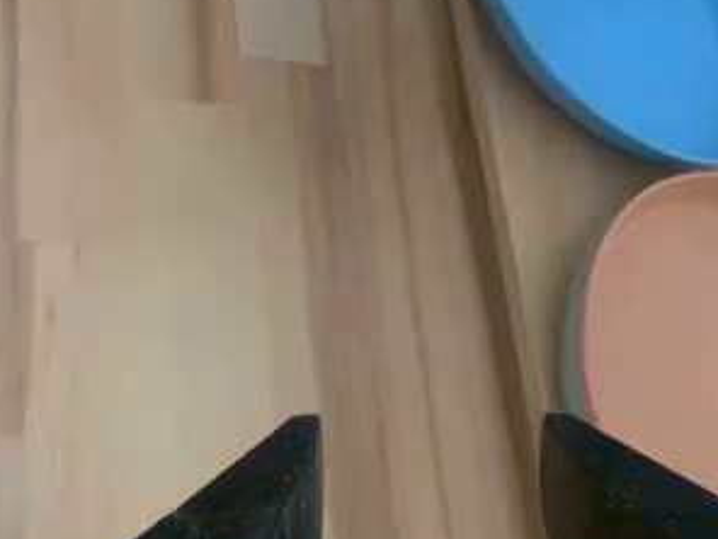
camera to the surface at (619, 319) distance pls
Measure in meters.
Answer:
~0.335 meters
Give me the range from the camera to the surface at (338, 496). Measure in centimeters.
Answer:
~30.6 centimeters
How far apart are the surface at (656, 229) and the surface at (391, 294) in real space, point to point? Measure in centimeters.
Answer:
~12.2 centimeters
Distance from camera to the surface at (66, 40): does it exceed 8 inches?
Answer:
yes
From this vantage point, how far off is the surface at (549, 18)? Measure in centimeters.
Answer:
~36.7 centimeters
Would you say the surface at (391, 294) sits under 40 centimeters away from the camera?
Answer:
yes
